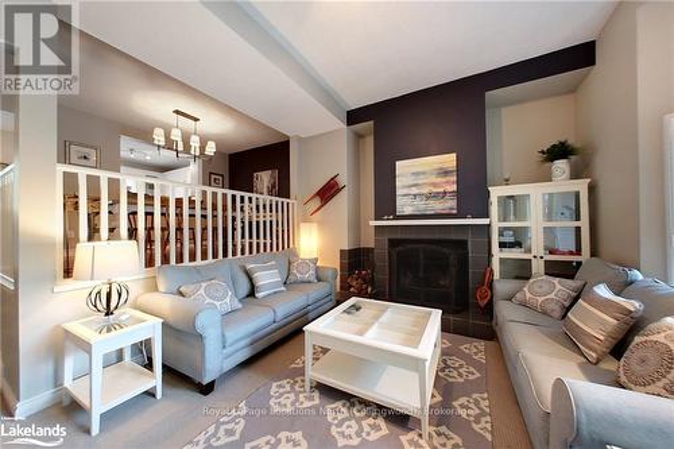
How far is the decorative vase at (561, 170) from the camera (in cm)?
275.0
